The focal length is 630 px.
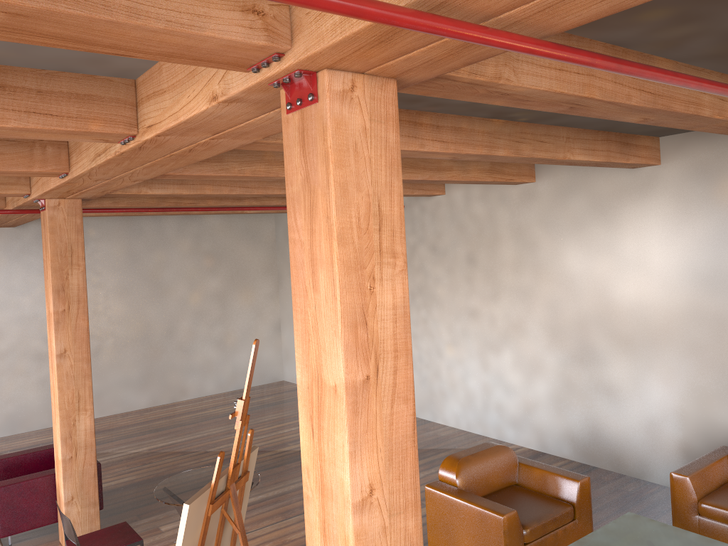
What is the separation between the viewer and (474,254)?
26.3 feet

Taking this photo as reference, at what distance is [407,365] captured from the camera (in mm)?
2112

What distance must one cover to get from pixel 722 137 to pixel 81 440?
6.28 m

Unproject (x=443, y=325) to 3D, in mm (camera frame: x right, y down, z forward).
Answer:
(1083, 1111, 8524)

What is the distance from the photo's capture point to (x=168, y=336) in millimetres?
10804

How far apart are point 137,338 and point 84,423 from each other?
506 cm

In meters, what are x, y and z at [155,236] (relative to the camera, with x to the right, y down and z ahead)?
(-3.55, -0.13, 10.72)

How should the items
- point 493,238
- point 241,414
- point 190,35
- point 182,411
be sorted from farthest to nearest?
point 182,411, point 493,238, point 241,414, point 190,35

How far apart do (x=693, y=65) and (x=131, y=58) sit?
2873mm

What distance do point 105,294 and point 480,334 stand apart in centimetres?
609

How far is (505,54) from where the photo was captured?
2476 millimetres

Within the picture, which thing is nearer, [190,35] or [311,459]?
[190,35]

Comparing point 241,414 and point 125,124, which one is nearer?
point 241,414

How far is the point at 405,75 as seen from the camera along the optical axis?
210 centimetres

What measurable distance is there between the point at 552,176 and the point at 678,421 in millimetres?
2805

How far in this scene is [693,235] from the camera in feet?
19.1

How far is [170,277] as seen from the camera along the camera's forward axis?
1086 centimetres

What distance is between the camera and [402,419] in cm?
209

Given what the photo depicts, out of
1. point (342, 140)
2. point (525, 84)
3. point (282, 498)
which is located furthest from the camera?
point (282, 498)

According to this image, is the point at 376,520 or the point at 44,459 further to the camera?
the point at 44,459

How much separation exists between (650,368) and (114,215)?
6906 millimetres

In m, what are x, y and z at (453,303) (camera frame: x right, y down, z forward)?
(1.19, 0.79, 8.36)

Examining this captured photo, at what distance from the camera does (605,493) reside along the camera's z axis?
6.05 m
